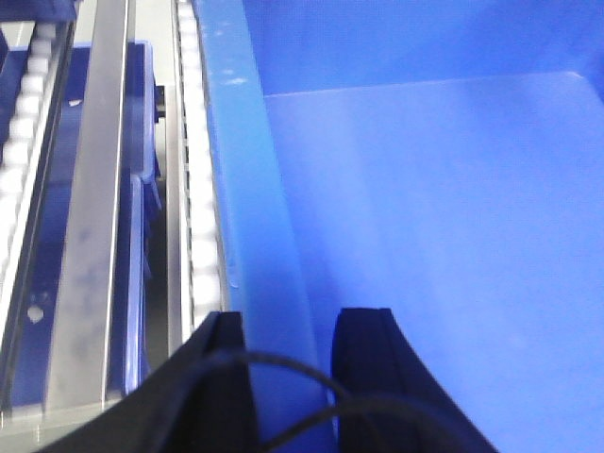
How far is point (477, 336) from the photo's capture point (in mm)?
275

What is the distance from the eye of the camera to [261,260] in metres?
0.137

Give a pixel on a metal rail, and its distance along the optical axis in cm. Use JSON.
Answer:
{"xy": [93, 188], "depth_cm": 38.2}

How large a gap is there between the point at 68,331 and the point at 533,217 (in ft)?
1.044

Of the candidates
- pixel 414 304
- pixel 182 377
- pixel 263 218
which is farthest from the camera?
pixel 414 304

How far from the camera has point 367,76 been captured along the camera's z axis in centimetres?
34.9

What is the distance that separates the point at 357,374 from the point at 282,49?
261mm

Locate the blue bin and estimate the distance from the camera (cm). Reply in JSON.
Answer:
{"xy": [425, 188], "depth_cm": 32.1}

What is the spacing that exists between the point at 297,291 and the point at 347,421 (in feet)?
0.166

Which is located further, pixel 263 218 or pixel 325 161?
pixel 325 161

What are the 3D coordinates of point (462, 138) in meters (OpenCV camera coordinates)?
(0.126, -0.049, 0.343)

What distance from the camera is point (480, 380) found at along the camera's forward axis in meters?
0.263

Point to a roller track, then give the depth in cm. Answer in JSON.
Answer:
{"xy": [198, 188], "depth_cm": 38.2}

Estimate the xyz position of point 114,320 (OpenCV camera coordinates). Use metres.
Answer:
(-0.120, 0.079, 0.322)

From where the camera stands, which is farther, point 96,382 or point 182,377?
point 96,382

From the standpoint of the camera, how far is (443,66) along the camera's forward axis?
35.4cm

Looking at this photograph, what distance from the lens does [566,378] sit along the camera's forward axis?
10.50 inches

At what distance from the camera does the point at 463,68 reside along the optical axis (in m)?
0.360

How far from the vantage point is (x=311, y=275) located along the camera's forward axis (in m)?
0.287

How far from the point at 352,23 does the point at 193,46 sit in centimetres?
22.3
